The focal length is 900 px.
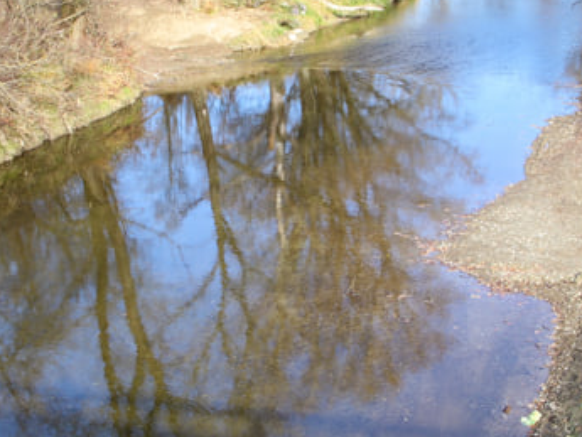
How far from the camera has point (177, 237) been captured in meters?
15.6

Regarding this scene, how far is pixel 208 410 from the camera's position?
34.1 ft

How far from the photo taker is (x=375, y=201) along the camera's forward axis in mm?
16319

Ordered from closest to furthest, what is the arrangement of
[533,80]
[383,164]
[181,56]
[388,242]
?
[388,242] → [383,164] → [533,80] → [181,56]

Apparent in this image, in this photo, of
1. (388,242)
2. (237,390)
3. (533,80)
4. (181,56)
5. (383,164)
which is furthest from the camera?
(181,56)

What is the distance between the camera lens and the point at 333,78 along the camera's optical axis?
2484 cm

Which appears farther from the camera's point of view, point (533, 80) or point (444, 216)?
point (533, 80)

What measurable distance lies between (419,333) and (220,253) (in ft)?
14.0

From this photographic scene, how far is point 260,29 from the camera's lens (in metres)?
29.4

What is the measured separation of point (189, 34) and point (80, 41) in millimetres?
6068

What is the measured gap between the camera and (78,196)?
1764 centimetres

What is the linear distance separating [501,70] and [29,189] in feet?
42.9

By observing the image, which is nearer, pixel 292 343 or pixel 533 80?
pixel 292 343

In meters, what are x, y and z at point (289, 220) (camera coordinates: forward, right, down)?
(15.67, -0.02, 0.03)

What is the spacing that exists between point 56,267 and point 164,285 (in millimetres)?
2044

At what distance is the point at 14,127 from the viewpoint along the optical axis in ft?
65.1

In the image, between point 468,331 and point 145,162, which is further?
point 145,162

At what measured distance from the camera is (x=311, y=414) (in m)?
10.1

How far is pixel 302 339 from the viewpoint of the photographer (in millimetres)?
11683

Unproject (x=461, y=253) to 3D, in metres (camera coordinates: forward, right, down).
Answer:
(13.75, 2.62, 0.54)

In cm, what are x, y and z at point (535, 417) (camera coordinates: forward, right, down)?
(975, 266, 216)

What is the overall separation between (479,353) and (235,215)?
635 cm

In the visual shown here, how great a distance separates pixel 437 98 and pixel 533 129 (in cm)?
346
